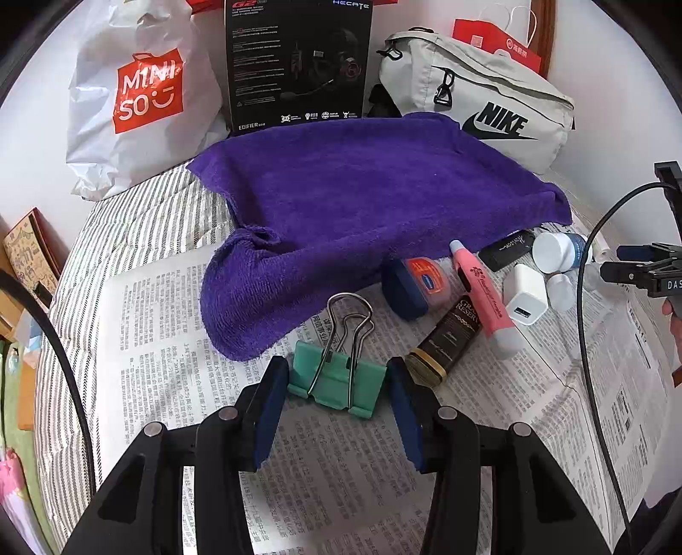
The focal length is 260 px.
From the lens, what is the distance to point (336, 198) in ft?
0.681

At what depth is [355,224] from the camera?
0.187 m

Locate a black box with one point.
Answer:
(299, 64)

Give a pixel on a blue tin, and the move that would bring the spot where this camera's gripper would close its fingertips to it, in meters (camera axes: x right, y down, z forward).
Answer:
(411, 286), offset (0.040, -0.040, 0.006)

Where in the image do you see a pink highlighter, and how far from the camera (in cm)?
[481,294], 13.3 cm

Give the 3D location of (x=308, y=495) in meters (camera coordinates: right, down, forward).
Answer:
(-0.012, 0.085, 0.088)

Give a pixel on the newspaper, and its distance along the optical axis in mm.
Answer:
[161,307], 140 mm

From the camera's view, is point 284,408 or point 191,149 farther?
point 191,149

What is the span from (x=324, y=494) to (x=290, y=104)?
432 mm

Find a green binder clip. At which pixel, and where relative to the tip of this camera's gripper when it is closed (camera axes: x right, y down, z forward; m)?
(333, 382), offset (-0.001, 0.003, -0.021)

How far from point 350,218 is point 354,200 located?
0.026 m

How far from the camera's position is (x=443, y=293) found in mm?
139

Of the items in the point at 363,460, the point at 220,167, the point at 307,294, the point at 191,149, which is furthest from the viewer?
the point at 191,149

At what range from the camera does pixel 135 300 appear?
0.459 ft

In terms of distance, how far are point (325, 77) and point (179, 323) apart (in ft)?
1.243

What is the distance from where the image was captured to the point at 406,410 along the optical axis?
8.2 cm

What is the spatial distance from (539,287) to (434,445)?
13.4 cm

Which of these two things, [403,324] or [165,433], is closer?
[165,433]

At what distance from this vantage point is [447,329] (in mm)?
132

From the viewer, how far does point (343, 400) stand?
108 millimetres

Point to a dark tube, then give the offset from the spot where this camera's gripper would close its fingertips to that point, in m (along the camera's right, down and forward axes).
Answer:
(448,337), offset (0.059, -0.013, -0.002)

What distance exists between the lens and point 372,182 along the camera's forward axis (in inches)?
8.90

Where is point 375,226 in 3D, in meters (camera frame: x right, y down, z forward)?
(0.028, -0.052, 0.187)
